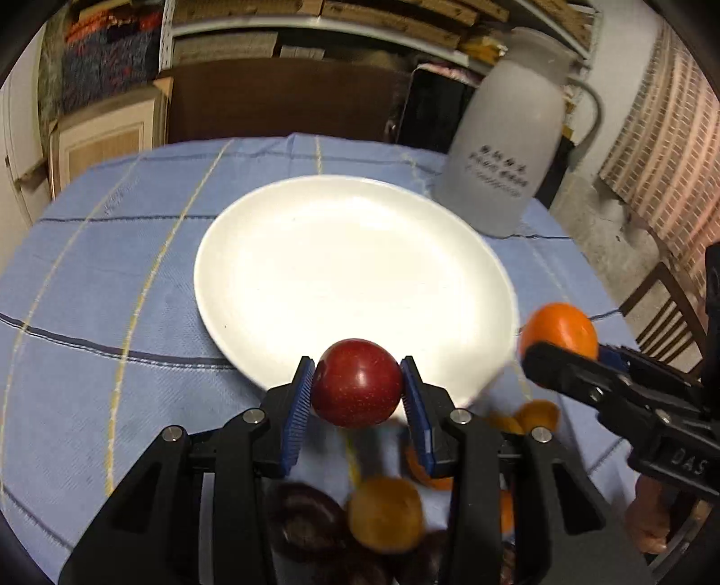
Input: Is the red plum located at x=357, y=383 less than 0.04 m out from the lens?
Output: no
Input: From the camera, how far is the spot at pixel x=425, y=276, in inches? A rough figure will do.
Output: approximately 10 in
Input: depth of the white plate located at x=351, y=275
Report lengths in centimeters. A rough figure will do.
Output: approximately 23 cm
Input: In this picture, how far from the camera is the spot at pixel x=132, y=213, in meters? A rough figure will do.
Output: approximately 0.24 m
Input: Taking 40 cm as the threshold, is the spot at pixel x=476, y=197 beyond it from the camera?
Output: no
